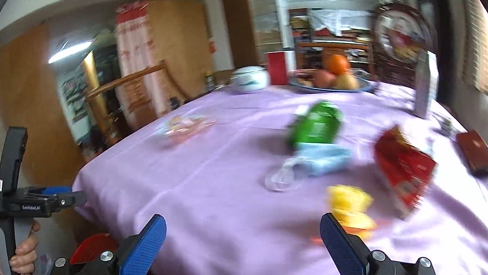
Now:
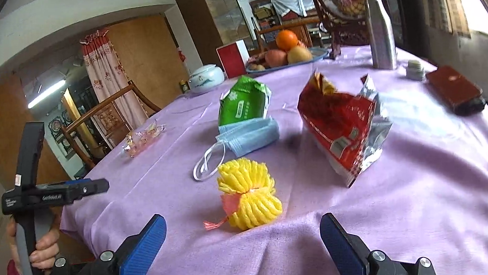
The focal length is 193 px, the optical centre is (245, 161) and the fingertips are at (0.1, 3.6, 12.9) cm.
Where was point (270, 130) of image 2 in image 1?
[346, 159]
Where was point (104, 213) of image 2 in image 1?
[153, 204]
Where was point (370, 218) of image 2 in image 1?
[417, 245]
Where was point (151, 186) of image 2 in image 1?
[211, 184]
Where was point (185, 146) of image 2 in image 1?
[245, 148]
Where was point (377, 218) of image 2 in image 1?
[421, 246]
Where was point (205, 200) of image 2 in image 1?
[288, 212]
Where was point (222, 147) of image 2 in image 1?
[301, 163]
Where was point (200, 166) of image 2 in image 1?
[272, 175]
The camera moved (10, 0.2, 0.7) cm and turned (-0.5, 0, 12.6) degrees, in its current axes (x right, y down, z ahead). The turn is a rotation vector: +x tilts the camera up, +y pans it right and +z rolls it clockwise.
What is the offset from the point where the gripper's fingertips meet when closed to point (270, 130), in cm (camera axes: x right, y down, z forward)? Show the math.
In image 1: (346, 159)
Lens distortion: too large to triangulate
Depth ≈ 23.0 cm
Right of the camera = (x − centre x) × depth / focal length = (270 − 245) × 23.0 / 193 = 3.0 cm
Down from the camera = (y − centre y) × depth / focal length = (130 − 161) × 23.0 / 193 = -3.7 cm
From the fingertips = (right, down, depth) − fingertips = (3.0, -3.7, 23.0) − (0.1, 3.6, 12.9) = (2.9, -7.3, 10.1) cm
Between the fingers? no
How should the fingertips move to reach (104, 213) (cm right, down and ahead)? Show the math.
In image 1: (153, 204)
Lens distortion: too large to triangulate
Depth ≈ 22.1 cm
Right of the camera ≈ -20.9 cm
Down from the camera ≈ 7.6 cm
From the fingertips = (right, down, depth) − fingertips = (-20.9, 7.6, 22.1) − (0.1, 3.6, 12.9) = (-21.0, 4.0, 9.2) cm
Between the fingers? no
